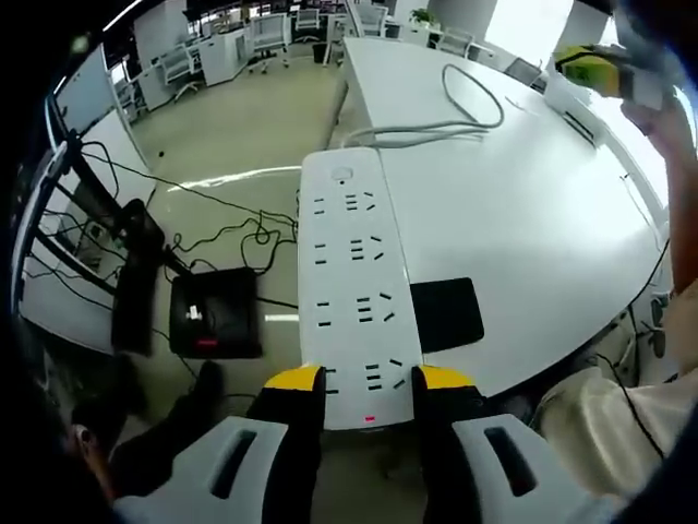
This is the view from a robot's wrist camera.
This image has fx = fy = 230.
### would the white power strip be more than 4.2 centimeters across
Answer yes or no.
Yes

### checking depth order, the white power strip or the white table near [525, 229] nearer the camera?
The white power strip

